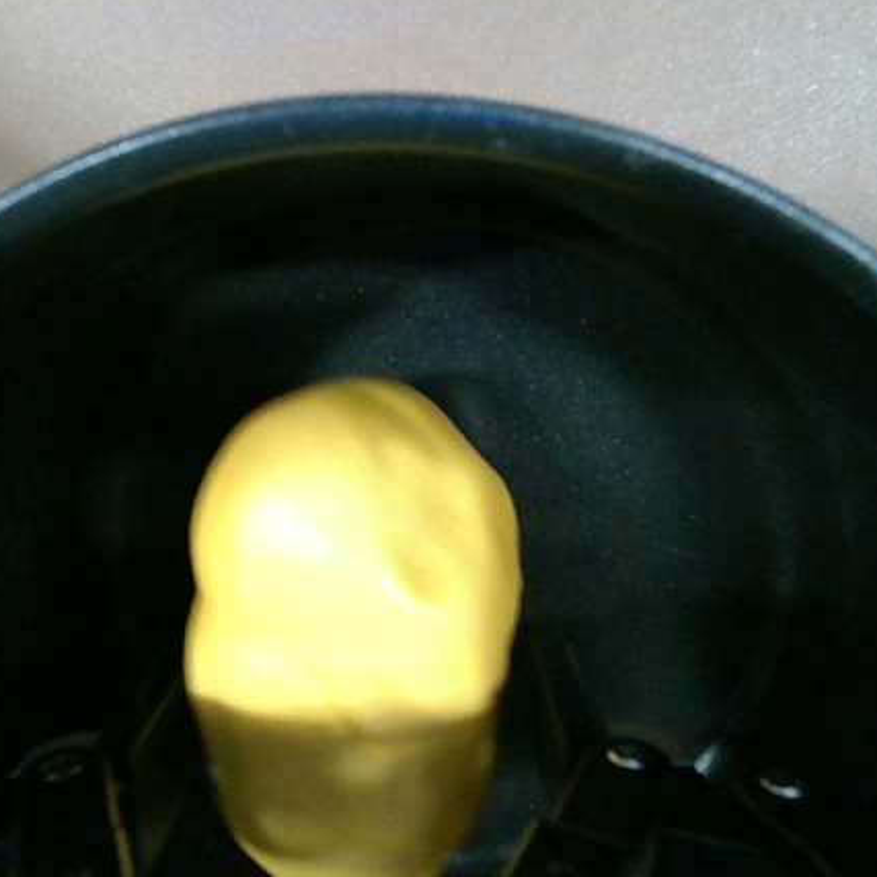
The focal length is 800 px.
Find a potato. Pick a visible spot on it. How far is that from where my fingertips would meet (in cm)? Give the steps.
Where the fingertips would meet: pixel (367, 676), depth ≈ 16.4 cm
Potato: pixel (350, 621), depth ≈ 11.5 cm
Ahead = object depth - fingertip depth = 11.5 - 16.4 = -4.9 cm
Right of the fingertips ≈ 0.1 cm
Down from the fingertips ≈ -2.6 cm
Distance = √(ahead² + right² + down²) = √((-4.9)² + 0.1² + (-2.6)²) = 5.5 cm
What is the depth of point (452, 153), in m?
0.07
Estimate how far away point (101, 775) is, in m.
0.11
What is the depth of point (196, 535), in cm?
12.2
